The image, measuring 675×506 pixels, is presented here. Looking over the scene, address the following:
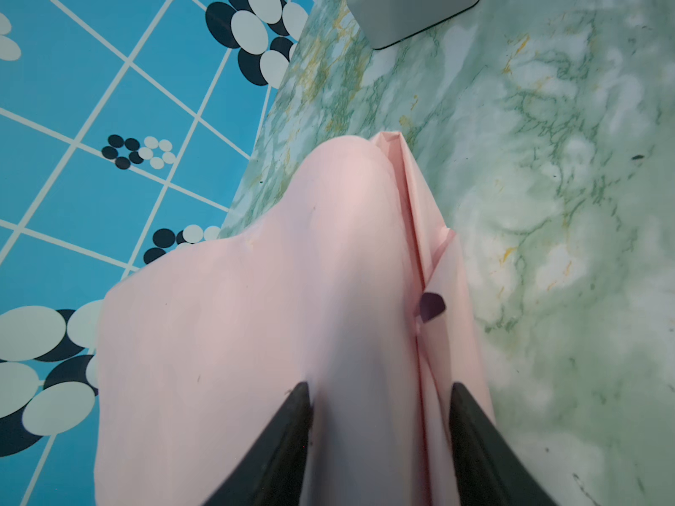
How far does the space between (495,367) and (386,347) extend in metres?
0.07

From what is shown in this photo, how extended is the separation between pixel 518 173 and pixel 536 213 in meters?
0.03

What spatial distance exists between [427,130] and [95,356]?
456 millimetres

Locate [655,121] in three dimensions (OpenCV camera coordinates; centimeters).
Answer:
(13.9, -5.4, 10.4)

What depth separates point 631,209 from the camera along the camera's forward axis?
103mm

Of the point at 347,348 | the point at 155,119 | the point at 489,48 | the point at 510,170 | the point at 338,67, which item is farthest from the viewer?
the point at 155,119

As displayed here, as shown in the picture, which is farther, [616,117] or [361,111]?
[361,111]

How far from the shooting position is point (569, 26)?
14.1cm

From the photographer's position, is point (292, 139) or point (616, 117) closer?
point (616, 117)

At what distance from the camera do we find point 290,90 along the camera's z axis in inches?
15.87

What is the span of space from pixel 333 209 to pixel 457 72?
160 millimetres

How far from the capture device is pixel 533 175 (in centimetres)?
13.5

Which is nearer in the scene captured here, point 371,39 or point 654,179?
point 654,179

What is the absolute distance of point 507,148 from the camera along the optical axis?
0.15 meters

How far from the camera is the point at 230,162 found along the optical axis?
0.45 m

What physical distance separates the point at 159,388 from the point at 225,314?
0.04m

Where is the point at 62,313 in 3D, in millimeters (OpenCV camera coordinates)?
(-309, 63, 373)

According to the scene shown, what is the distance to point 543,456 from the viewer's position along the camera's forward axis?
106 millimetres

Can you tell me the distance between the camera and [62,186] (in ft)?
1.17

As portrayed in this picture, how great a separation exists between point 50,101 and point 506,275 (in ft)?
1.53

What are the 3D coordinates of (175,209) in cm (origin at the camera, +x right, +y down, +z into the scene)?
(-21.8, -5.8, 42.1)

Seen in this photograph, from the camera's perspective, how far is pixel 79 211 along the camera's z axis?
1.201ft

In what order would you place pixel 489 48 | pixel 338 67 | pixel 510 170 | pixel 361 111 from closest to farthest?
pixel 510 170
pixel 489 48
pixel 361 111
pixel 338 67
